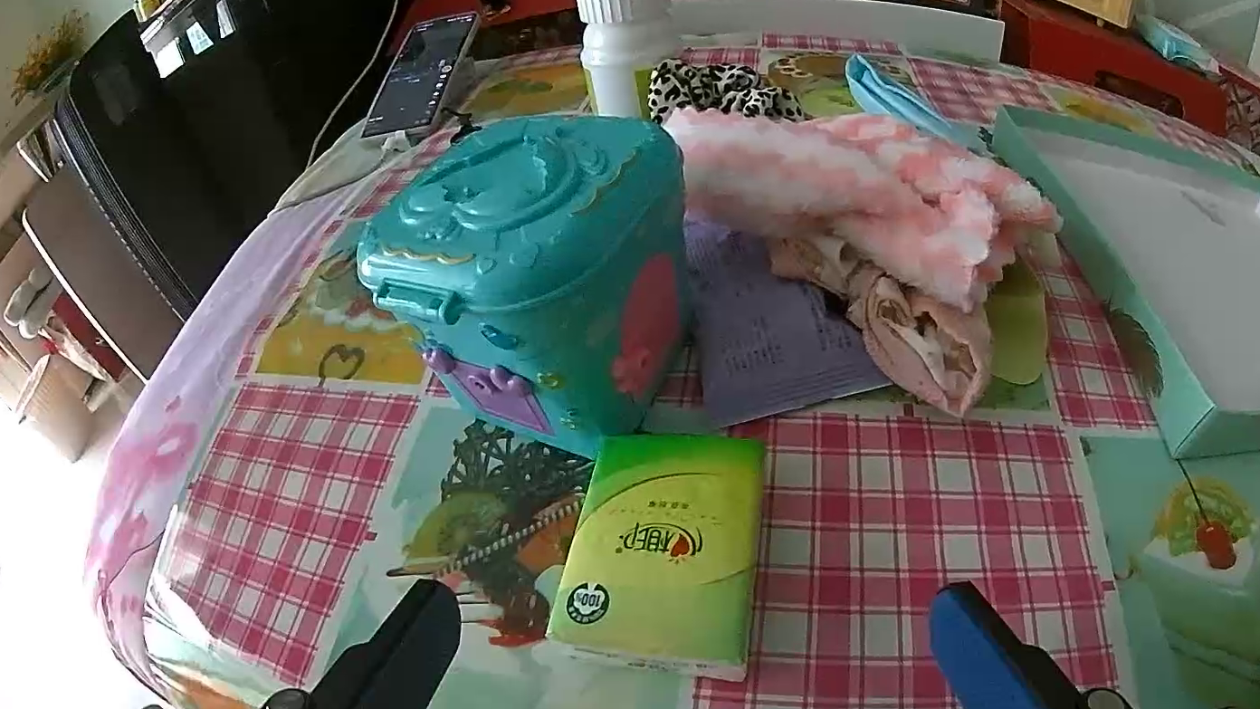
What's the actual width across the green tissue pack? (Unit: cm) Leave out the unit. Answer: 4.8
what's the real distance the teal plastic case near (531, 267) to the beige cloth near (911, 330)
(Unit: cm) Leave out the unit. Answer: 11.3
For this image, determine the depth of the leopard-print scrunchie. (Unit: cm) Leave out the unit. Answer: 26.3
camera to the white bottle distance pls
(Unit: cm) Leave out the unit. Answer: 24.8
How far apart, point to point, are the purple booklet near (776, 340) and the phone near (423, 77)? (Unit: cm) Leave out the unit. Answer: 42.9
